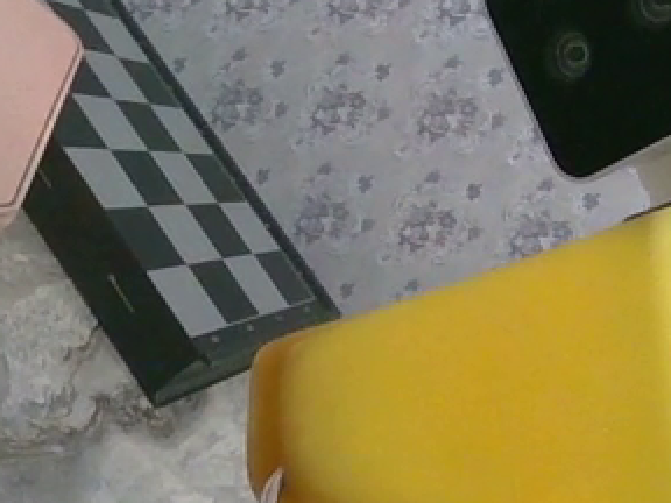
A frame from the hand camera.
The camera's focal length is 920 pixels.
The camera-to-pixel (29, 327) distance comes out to 43.2 centimeters.
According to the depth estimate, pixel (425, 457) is 7.7 centimeters from the camera.
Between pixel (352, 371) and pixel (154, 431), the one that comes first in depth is pixel (352, 371).
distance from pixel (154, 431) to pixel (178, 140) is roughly 21.3 centimeters
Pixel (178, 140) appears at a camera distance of 59.4 centimeters.
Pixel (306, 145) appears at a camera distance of 73.8 centimeters.
